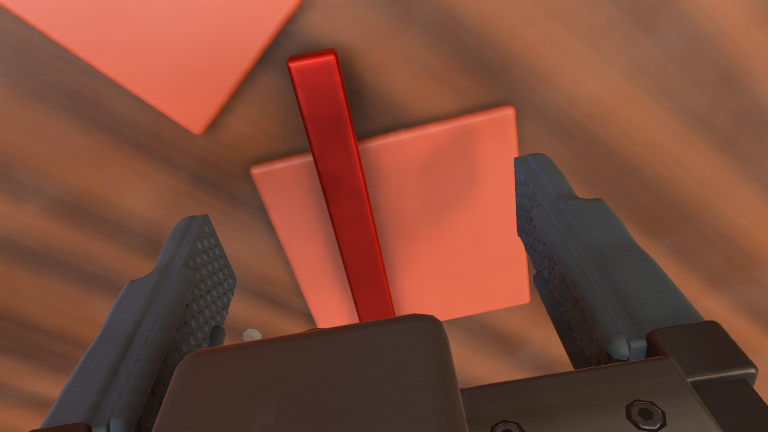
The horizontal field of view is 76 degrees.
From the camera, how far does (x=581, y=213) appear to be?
117mm

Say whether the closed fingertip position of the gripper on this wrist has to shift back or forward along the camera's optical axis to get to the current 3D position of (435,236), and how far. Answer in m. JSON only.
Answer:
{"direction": "forward", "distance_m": 0.066}

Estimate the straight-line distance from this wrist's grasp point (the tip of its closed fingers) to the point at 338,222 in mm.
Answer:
50

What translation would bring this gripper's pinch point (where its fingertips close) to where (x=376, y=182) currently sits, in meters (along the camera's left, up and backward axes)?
(-0.002, 0.016, -0.048)

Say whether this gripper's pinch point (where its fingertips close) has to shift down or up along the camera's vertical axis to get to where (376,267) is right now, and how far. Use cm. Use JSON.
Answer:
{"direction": "down", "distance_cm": 2.1}

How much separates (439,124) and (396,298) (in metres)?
0.092

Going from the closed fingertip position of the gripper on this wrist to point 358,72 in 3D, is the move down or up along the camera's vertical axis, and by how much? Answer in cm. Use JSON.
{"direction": "up", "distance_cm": 5.6}

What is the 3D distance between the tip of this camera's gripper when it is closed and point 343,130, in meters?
0.043

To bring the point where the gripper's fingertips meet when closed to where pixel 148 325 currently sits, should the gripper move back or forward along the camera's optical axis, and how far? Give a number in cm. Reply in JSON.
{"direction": "back", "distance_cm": 4.6}

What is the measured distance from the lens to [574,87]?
0.195 m

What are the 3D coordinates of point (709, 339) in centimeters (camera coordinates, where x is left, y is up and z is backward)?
(-5.3, -2.0, -8.1)

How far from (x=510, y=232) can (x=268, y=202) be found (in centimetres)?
10.9

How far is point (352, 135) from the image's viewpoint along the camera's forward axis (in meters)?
0.185

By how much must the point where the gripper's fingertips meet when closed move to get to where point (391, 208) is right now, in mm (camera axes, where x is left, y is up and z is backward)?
(-9, 5, -56)

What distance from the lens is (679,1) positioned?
0.179 m

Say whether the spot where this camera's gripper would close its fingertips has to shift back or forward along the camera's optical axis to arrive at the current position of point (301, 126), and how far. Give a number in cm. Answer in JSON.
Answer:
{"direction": "forward", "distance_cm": 3.8}

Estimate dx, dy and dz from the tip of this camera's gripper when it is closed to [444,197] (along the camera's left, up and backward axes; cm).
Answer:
(-3.2, 1.0, -5.4)

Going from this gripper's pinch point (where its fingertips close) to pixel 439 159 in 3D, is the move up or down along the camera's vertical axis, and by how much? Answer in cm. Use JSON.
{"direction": "up", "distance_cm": 2.5}

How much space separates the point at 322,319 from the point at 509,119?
13.2 cm

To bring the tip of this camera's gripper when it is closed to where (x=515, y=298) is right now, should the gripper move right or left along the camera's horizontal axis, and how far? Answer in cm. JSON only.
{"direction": "right", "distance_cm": 7.2}
